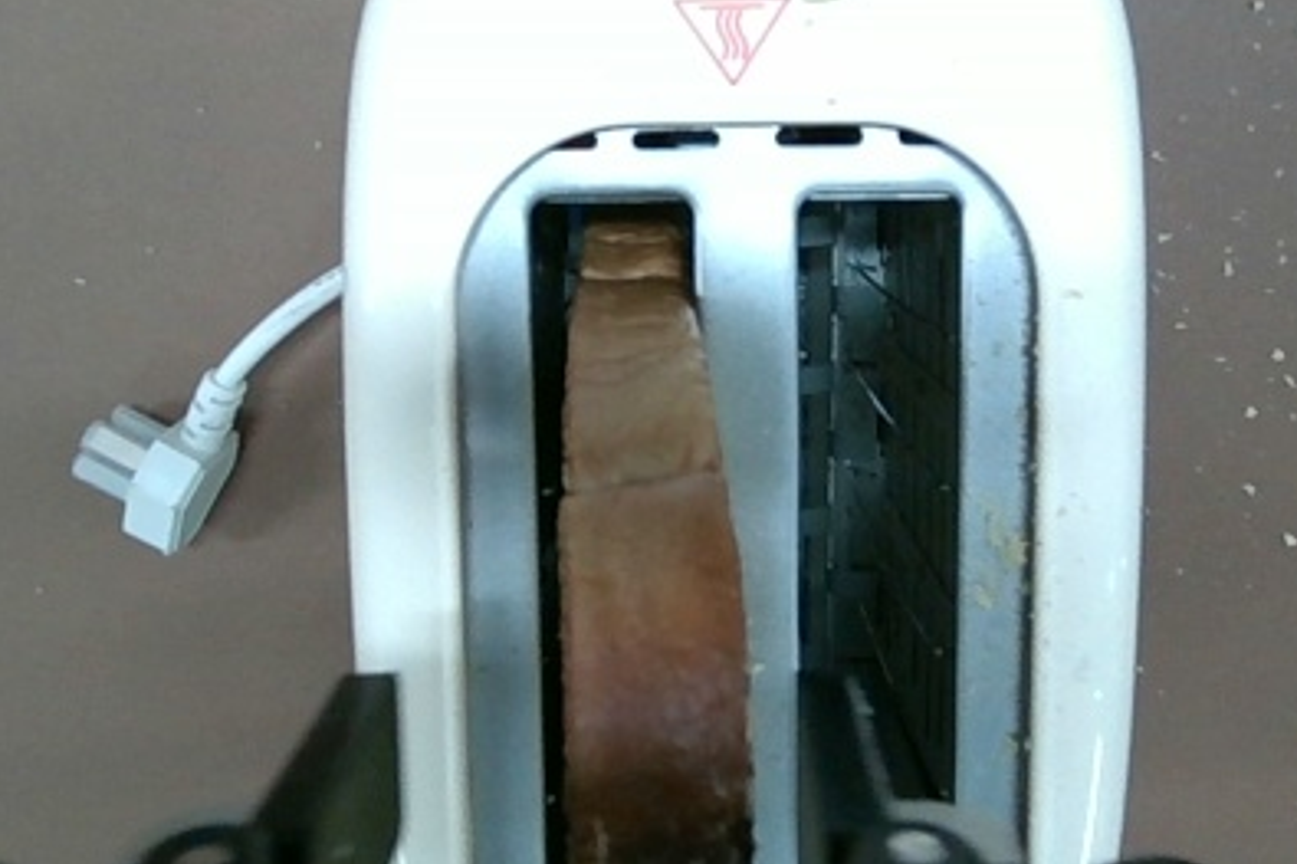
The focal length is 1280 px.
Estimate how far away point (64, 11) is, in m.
0.350
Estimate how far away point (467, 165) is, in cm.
19.2
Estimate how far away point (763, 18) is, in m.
0.191
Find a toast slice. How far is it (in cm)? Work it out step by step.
Position in the image: (655, 609)
Endpoints: (559, 630), (743, 625)
Apparent size = √((743 - 559)² + (630 - 625)²) = 184 px
Physical size ≈ 1.9 cm
Depth = focal length · physical size / apparent size = 1280 · 1.9 / 184 = 13.2 cm
